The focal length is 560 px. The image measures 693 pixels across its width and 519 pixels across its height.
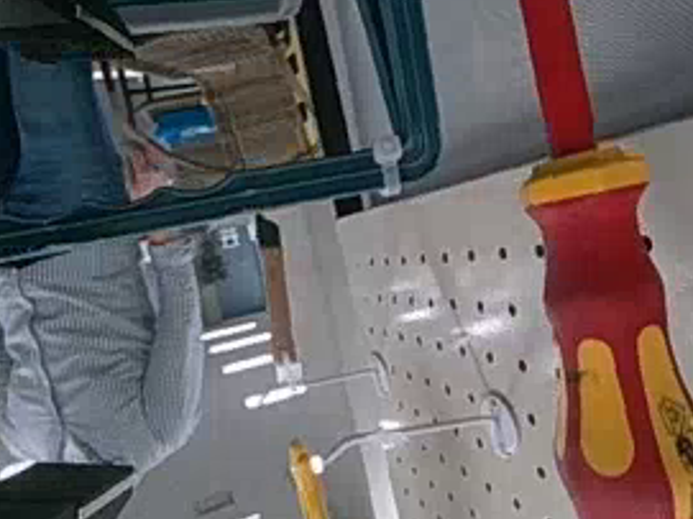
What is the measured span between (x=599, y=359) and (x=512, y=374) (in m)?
0.19

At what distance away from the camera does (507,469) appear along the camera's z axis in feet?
1.01

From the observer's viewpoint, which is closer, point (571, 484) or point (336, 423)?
point (571, 484)

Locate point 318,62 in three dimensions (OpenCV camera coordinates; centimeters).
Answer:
(-2.3, -17.7, 50.6)

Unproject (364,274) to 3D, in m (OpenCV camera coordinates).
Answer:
(0.016, 0.013, 0.459)

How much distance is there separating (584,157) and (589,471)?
6.1 cm

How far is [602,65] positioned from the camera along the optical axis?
0.23 m

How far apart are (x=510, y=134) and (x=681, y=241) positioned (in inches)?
5.39

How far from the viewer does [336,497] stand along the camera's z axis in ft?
9.87

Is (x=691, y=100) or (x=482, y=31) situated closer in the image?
(x=691, y=100)

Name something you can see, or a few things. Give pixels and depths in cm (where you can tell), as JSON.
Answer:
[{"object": "blue-grey strap", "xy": [384, 75], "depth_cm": 17.3}, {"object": "person", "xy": [75, 343]}]

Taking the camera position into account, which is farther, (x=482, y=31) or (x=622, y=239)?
(x=482, y=31)

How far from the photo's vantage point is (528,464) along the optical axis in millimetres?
286

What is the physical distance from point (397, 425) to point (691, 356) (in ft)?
1.00

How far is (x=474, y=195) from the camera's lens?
11.35 inches

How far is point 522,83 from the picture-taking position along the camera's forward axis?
0.28 meters

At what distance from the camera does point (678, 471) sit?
0.10 meters

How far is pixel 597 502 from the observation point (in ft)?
0.34
